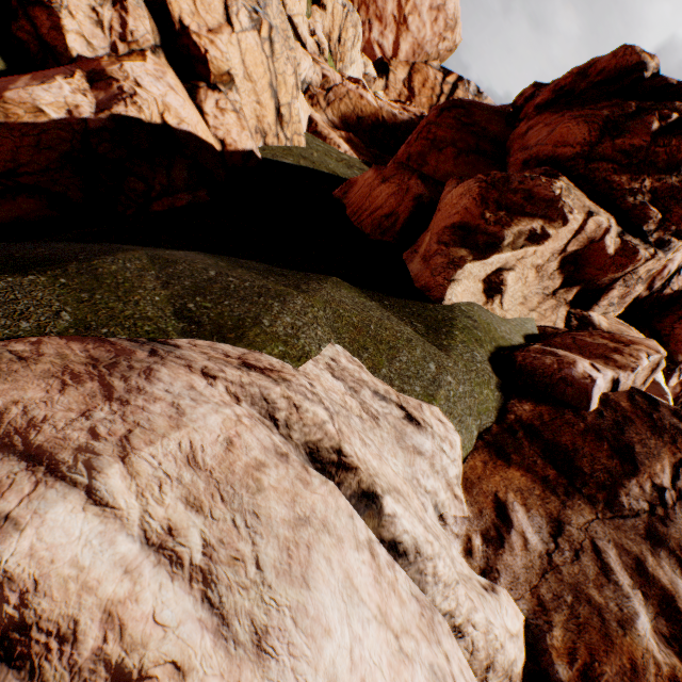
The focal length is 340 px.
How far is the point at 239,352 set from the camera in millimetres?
3383

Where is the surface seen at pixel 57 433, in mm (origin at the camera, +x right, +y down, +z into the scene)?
(-1444, 469, 1733)

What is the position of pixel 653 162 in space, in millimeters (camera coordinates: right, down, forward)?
(6868, -3920, 7488)

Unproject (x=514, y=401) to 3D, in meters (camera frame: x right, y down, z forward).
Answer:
(2.49, 0.87, 4.91)

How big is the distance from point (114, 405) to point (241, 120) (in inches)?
810

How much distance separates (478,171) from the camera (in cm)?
1142

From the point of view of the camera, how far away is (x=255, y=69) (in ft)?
62.9

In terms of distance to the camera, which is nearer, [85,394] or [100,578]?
[100,578]

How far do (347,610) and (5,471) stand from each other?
161 cm

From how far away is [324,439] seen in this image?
261 centimetres

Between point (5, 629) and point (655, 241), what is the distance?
11.5m

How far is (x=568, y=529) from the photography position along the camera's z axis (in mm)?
3797

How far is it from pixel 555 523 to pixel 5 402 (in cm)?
498

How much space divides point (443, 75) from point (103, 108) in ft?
195

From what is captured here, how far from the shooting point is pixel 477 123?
11961mm

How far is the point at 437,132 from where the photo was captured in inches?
489

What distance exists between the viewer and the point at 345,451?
258 cm

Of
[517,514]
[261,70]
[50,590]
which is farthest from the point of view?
[261,70]

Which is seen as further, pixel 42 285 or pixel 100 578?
pixel 42 285

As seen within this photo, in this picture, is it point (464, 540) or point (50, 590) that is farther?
point (464, 540)

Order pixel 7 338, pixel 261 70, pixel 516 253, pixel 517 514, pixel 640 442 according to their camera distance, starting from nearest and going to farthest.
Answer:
pixel 7 338 < pixel 517 514 < pixel 640 442 < pixel 516 253 < pixel 261 70

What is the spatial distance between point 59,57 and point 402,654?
21792 mm

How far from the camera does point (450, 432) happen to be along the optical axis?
3.97m
